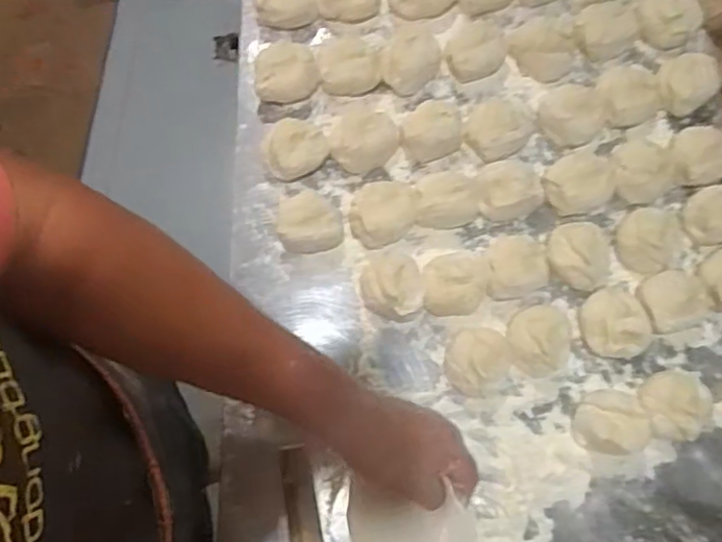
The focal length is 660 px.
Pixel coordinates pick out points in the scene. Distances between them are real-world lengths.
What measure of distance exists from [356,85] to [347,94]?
0.041 feet

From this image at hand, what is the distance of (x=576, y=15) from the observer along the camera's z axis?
60.1 centimetres

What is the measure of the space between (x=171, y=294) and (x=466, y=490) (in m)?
0.249

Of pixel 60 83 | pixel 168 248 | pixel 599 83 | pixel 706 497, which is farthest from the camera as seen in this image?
pixel 60 83

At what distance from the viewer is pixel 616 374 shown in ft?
1.754

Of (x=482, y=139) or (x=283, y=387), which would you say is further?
(x=482, y=139)

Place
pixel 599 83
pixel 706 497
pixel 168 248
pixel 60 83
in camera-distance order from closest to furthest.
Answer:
pixel 168 248 < pixel 706 497 < pixel 599 83 < pixel 60 83

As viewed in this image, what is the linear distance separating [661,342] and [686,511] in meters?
0.132

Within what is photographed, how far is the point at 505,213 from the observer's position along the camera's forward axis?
1.803 feet

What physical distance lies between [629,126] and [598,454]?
0.281 meters

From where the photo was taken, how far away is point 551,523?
1.661 ft

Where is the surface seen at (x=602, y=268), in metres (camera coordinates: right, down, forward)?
(0.197, -0.002, 0.538)

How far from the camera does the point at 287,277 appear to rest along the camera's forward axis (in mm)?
538

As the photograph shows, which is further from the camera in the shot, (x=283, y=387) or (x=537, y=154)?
(x=537, y=154)

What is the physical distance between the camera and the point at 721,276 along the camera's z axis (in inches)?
20.70

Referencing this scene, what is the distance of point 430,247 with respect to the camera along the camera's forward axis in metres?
0.549

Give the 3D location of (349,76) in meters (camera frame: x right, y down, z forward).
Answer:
(-0.010, -0.164, 0.555)

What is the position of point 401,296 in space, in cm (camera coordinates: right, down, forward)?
(3.1, 1.9, 49.9)

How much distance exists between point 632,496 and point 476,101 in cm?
35.1

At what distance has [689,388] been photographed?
503 millimetres

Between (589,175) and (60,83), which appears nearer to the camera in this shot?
(589,175)

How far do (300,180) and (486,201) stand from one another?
0.510 feet

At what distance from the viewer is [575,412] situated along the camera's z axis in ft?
1.704
